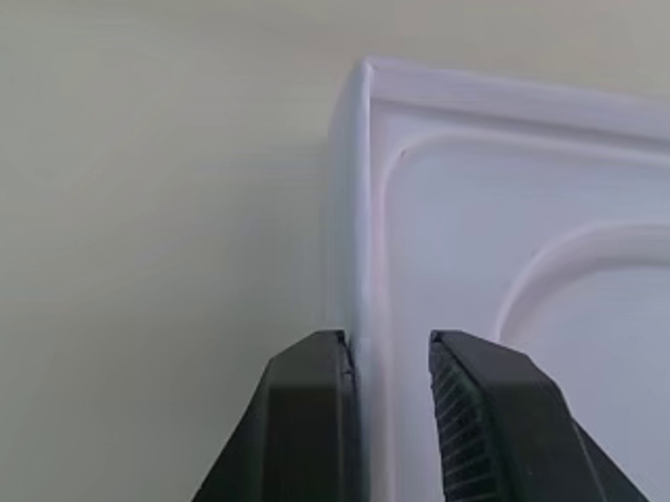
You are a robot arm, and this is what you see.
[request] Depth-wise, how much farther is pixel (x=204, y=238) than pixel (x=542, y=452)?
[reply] About 5.6 cm
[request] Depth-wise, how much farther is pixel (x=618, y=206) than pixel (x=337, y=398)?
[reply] About 5.2 cm
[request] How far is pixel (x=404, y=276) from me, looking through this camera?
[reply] About 11.7 cm
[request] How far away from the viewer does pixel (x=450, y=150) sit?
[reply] About 12.4 cm
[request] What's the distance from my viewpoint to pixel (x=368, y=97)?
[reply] About 12.0 cm
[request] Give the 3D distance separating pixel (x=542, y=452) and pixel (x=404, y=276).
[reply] About 5.1 cm
